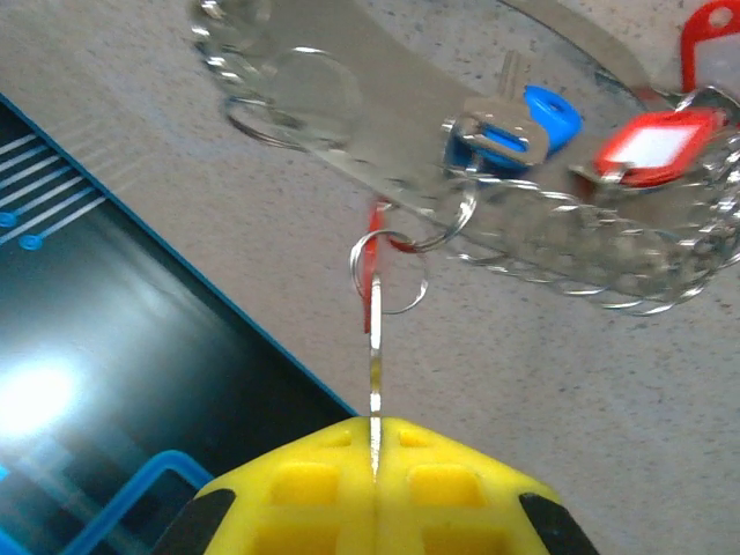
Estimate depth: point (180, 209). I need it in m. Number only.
0.438
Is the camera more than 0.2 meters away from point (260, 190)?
yes
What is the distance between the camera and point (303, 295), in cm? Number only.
41.3
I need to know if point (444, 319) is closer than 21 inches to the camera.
yes
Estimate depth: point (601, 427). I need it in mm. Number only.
307
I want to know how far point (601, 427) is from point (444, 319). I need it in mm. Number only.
129
